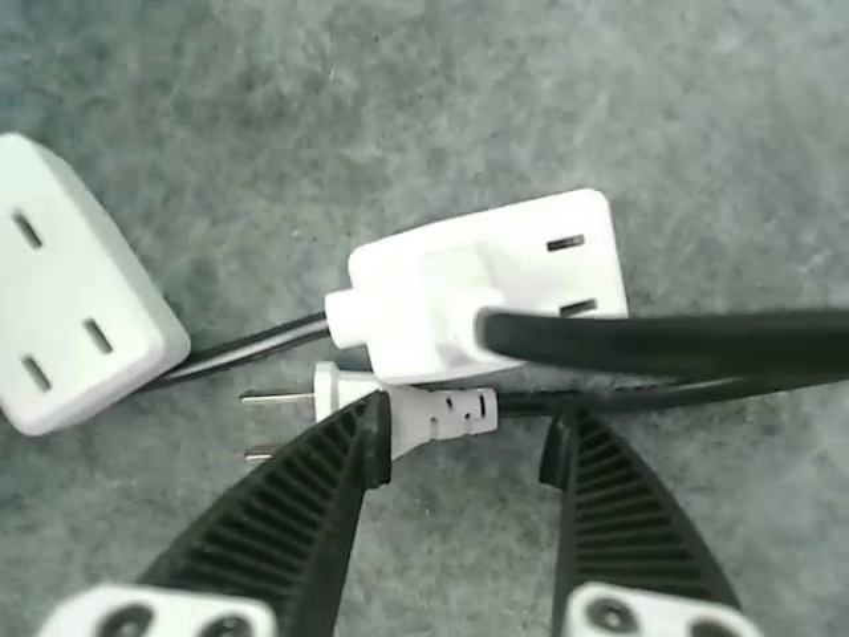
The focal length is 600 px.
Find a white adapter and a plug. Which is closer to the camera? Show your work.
White adapter: at (540, 255), depth ~ 10.7 cm
Plug: at (443, 414), depth ~ 12.7 cm
Depths: 10.7 < 12.7
Answer: white adapter
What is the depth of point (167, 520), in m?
0.132
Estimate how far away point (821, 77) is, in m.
0.126
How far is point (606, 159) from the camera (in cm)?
12.6
